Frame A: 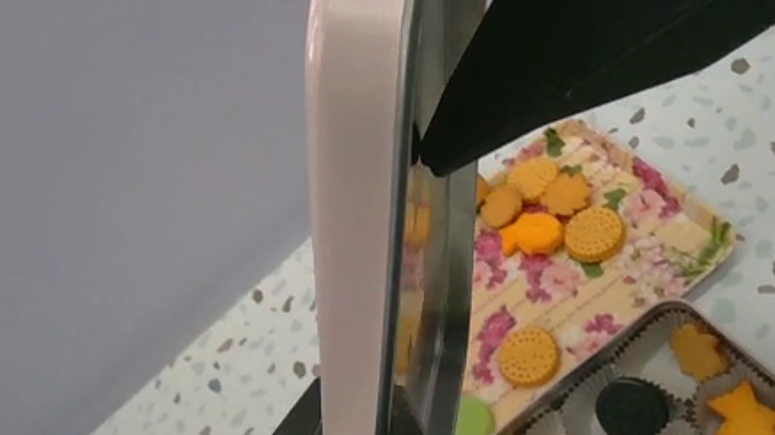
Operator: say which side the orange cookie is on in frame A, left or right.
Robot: right
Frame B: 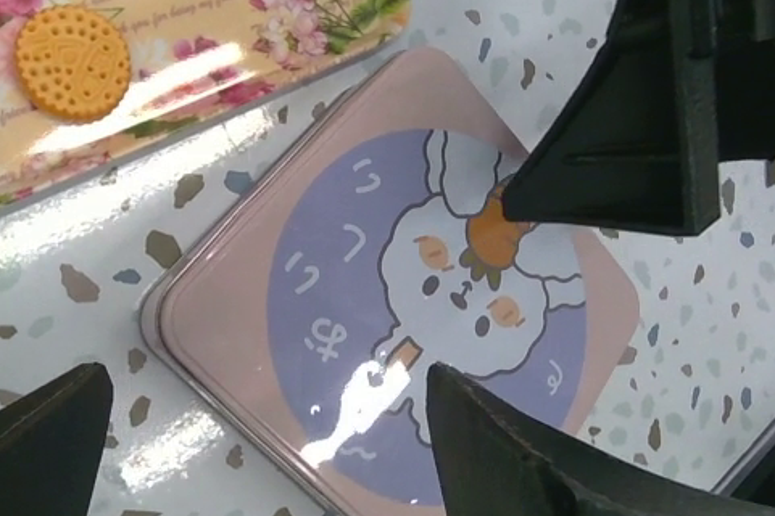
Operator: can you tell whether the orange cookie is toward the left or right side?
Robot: left
